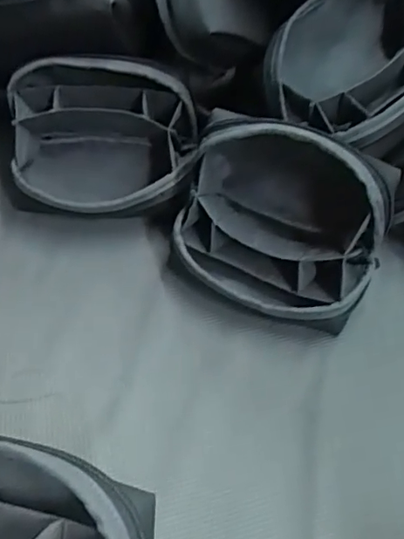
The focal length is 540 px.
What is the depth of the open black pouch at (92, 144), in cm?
49.3
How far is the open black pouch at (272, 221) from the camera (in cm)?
43.3
